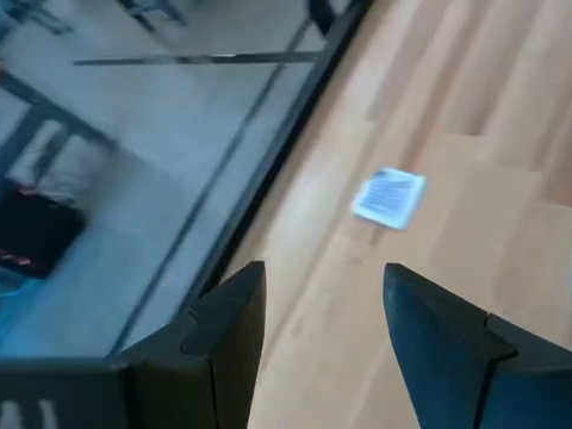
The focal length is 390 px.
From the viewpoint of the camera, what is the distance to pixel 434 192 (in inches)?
11.89

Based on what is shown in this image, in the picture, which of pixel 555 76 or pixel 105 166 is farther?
pixel 105 166

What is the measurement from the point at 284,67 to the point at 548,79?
2.043m

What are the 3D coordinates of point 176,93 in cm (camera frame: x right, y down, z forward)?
(-78.1, -86.6, 278.8)

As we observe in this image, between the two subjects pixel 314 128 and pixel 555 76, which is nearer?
pixel 555 76

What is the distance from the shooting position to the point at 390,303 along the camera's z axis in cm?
10.0

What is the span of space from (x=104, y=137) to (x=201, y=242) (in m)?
1.710

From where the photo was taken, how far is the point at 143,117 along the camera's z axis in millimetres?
2915

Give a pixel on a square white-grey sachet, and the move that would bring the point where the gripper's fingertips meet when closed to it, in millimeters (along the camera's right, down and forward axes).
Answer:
[390, 198], offset (74, -34, 213)

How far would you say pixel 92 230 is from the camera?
8.341 ft

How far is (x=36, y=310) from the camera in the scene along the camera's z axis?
8.123ft

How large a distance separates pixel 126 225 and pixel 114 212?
0.720 feet

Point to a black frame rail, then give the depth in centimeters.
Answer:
(285, 145), 41.5 centimeters

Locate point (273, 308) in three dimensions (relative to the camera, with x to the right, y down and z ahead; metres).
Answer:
(-0.011, 0.083, 0.340)

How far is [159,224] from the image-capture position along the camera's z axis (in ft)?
7.046

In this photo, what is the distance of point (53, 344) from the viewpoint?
7.169ft

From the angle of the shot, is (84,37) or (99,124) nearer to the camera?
(99,124)

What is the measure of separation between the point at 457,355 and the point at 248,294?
0.139 feet

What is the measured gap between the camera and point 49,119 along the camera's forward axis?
273.2 cm
